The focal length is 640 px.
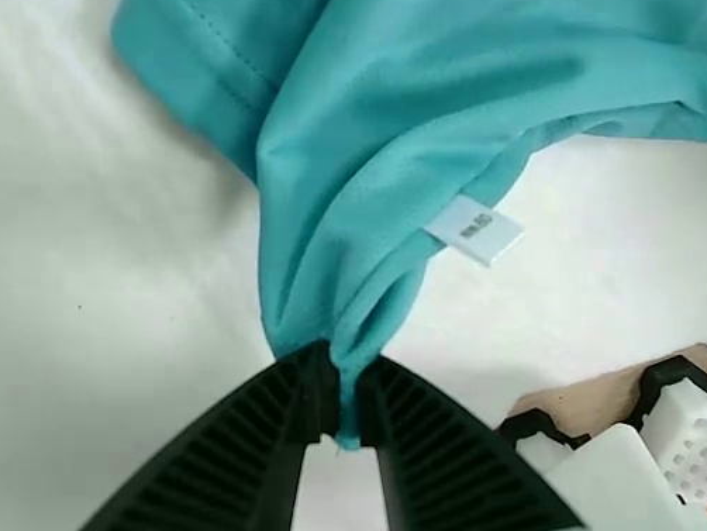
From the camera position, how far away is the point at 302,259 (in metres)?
0.136

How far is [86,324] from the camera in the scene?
0.176 meters

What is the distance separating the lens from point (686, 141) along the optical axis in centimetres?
17.4

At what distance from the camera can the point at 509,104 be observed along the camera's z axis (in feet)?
0.466

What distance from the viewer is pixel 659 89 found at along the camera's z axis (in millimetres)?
153

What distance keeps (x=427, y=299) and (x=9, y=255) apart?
11.2cm

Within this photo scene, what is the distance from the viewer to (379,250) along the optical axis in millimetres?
131

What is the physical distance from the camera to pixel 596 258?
0.193 m

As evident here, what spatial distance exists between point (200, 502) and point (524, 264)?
0.128m

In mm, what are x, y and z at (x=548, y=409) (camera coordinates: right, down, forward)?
(70, 51, 229)

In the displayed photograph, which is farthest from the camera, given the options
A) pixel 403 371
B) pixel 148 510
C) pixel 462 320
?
pixel 462 320

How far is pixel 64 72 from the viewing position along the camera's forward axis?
0.138m

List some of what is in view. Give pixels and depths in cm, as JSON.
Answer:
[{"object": "teal shirt", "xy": [493, 61], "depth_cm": 14.2}, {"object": "small white label", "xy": [475, 231], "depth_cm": 13.5}]

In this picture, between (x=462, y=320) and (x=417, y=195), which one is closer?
(x=417, y=195)

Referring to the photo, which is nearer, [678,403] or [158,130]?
[158,130]

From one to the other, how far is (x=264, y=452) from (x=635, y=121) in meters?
0.122

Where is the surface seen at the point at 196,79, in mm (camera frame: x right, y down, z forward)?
(-33, -39, 136)
